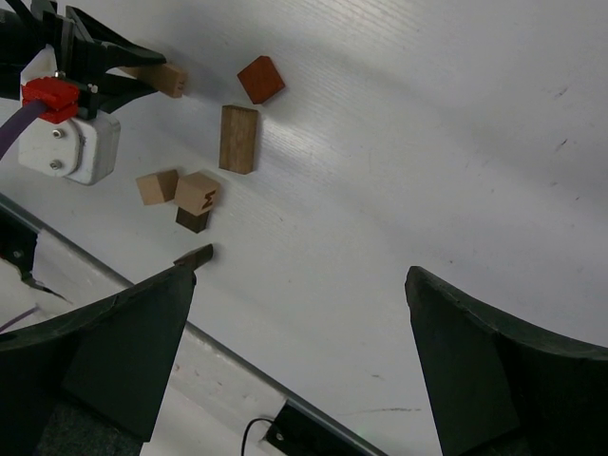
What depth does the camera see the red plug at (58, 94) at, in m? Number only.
0.188
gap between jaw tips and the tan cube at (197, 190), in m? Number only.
0.246
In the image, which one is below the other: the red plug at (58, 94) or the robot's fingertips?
The robot's fingertips.
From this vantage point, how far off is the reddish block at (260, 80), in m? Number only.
0.318
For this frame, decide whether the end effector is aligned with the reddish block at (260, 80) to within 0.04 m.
No.
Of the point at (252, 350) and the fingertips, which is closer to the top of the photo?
The fingertips.
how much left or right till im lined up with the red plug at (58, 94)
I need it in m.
0.124 left
